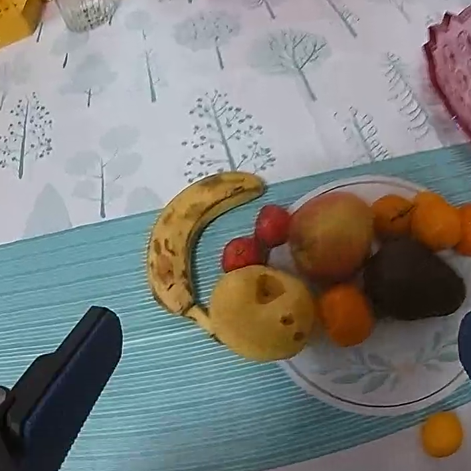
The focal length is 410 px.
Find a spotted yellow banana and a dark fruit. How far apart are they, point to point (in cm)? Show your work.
Spotted yellow banana: pixel (204, 200), depth ≈ 32.5 cm
Dark fruit: pixel (271, 224), depth ≈ 31.1 cm
Gap across the image ≈ 5.7 cm
Depth gap = 32.5 - 31.1 = 1.4 cm
Distance = sqrt(gap across the image^2 + depth gap^2) = sqrt(5.7^2 + 1.4^2) = 5.9 cm
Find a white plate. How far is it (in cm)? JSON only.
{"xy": [407, 365], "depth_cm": 28.4}
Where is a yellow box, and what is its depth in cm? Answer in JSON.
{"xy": [8, 17], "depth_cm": 45.8}
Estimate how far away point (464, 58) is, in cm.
41.1
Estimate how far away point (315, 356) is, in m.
0.29
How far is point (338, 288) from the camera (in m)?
0.28
